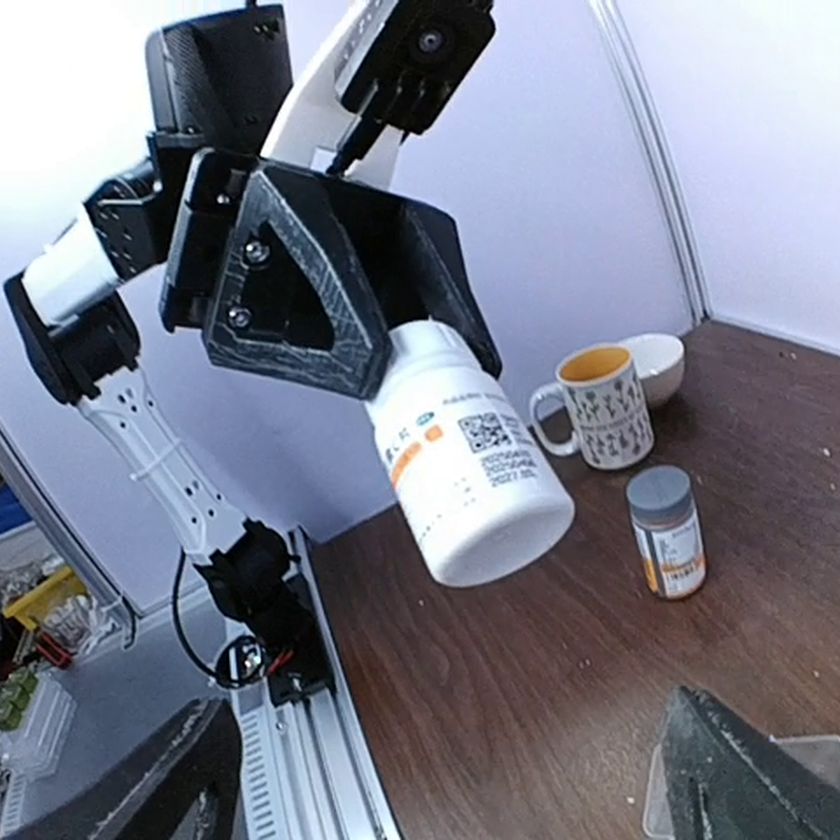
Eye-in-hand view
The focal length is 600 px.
**Question:** In this gripper-camera shot, is the grey cap @ 660,494 positioned within 30 inches of the fingertips, measured point to point? Format: JSON
**Answer:** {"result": true}

**Question:** To reach the white bottle @ 485,499, does the grey cap @ 660,494 need to go left or right, judging by the image? Format: JSON
**Answer:** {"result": "left"}

**Question:** Which way, closer to the camera or farther from it, must the white bottle @ 485,499 be carried to arrive at the grey cap @ 660,494? Format: JSON
**Answer:** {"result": "farther"}

